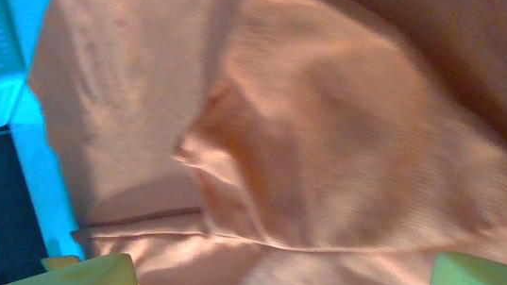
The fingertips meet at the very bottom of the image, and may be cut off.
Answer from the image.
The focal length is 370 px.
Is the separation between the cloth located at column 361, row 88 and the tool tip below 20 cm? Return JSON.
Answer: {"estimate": true}
